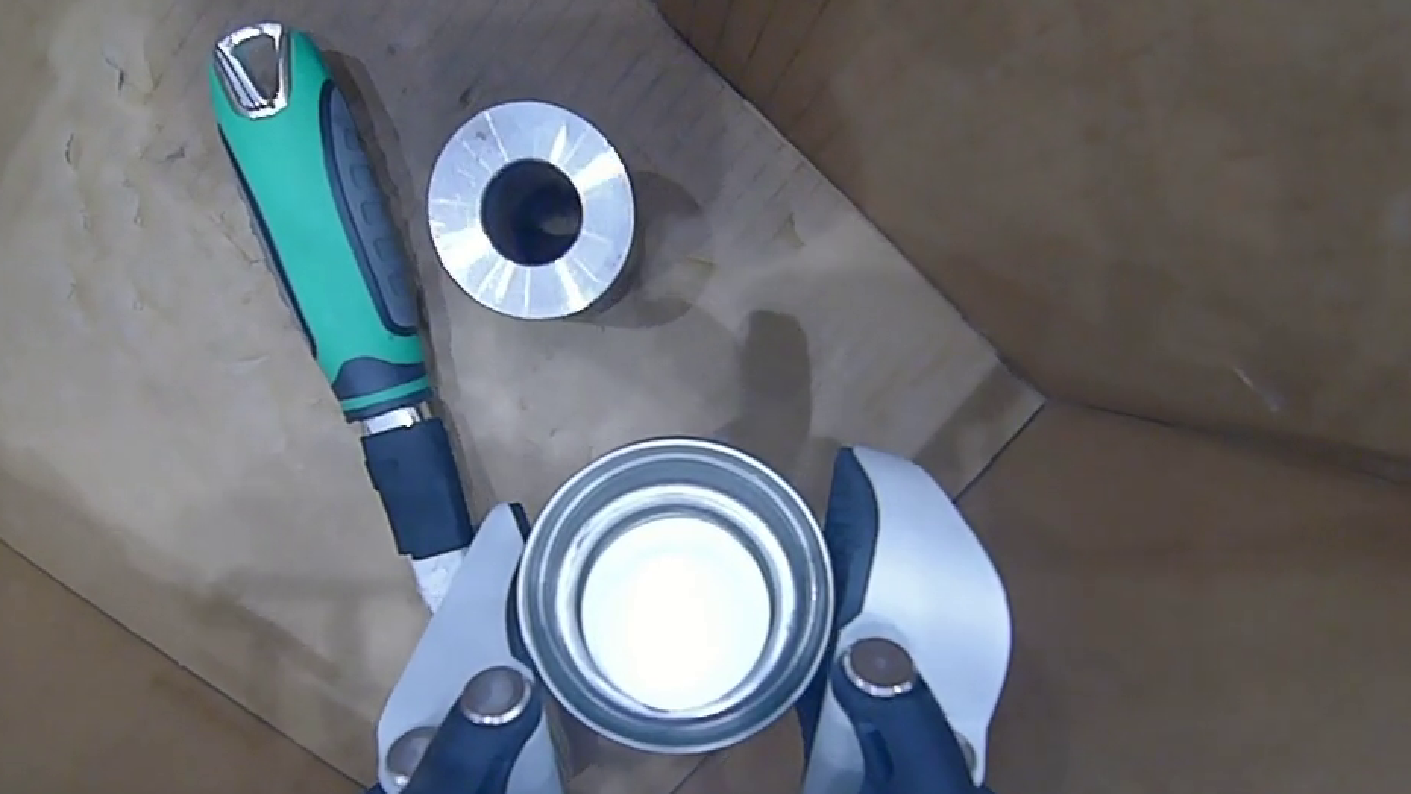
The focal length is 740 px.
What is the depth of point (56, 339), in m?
0.188
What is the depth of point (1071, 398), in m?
0.182
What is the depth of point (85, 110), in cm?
17.4
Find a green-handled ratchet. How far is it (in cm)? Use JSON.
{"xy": [316, 201], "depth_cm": 15.7}
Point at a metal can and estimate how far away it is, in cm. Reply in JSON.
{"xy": [674, 579], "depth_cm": 8.9}
